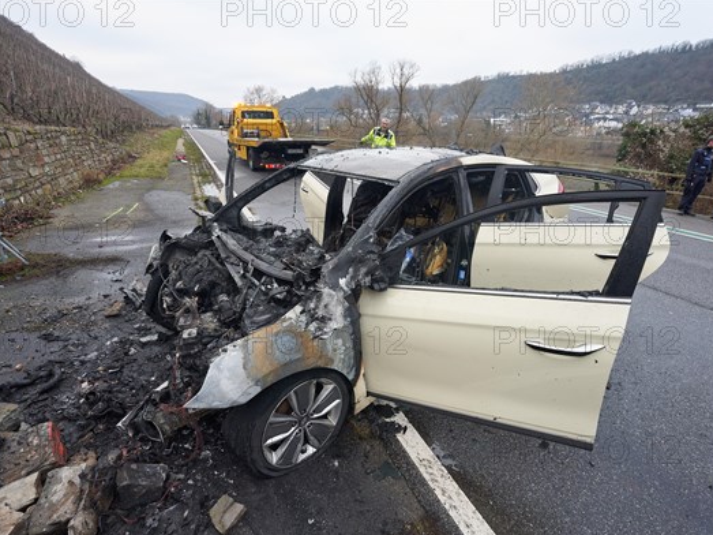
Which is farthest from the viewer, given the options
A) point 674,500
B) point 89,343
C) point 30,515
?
point 89,343

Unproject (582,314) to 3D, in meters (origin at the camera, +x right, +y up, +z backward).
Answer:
(1.13, -0.23, -2.02)

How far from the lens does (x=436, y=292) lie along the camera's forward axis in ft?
7.25

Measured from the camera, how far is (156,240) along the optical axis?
20.9 ft

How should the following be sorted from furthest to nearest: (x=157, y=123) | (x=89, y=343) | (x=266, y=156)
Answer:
(x=157, y=123) > (x=266, y=156) > (x=89, y=343)

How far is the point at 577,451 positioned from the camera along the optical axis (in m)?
2.52

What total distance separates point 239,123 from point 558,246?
637 inches

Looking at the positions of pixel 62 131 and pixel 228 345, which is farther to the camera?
pixel 62 131

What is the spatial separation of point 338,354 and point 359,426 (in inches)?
28.2

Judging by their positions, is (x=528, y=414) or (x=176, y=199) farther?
(x=176, y=199)

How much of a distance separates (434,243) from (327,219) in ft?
5.17

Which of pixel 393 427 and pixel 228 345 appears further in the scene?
pixel 393 427

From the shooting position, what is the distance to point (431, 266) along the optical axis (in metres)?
2.83

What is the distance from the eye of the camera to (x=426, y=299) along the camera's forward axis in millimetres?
2195

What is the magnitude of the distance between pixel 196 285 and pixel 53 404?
123 centimetres

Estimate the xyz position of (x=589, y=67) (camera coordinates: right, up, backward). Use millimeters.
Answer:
(29679, 25437, -51616)

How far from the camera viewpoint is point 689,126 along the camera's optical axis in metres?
12.4

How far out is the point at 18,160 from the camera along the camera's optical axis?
7.59 m

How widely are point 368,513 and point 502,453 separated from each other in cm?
94

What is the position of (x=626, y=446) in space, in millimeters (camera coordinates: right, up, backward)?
(1689, -1122, -2531)

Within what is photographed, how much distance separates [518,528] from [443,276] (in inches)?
59.1

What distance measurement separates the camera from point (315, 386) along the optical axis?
7.42ft

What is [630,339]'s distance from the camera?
377 cm
